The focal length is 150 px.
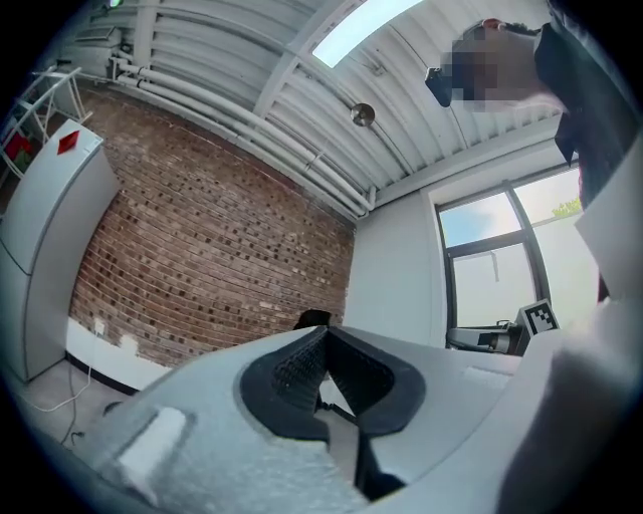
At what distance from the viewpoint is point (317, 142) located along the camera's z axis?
1563mm

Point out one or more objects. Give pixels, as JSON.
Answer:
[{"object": "window", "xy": [492, 273]}]

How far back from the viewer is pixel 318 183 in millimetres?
1698

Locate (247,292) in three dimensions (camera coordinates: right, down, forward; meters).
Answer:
(-0.628, 0.345, 1.177)

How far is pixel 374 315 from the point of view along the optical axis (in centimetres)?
147.8

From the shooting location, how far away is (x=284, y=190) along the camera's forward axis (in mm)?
1631

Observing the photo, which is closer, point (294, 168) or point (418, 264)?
point (418, 264)

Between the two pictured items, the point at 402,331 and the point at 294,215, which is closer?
the point at 402,331

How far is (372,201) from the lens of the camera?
191.9 cm

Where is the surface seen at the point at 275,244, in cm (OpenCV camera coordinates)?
(-45.3, -7.0, 143.5)

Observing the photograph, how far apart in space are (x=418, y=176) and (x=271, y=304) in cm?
215.3

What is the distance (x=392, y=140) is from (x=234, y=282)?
2.10 m

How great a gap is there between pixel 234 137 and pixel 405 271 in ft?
7.35

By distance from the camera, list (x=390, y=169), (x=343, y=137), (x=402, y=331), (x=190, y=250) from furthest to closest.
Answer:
1. (x=390, y=169)
2. (x=343, y=137)
3. (x=402, y=331)
4. (x=190, y=250)

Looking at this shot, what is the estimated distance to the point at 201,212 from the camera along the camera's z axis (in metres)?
1.05

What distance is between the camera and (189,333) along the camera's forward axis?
819 millimetres

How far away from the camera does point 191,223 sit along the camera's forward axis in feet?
3.23

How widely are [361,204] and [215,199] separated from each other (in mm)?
1662
